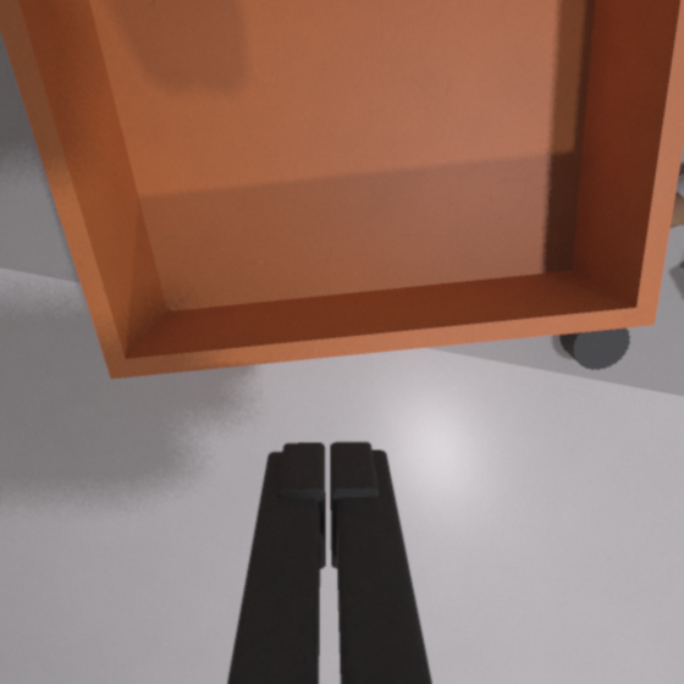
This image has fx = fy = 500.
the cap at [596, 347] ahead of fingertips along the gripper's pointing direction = 7.7 centimeters
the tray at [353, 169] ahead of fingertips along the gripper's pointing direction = 8.6 centimeters
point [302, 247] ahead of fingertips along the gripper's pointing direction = 8.6 centimeters
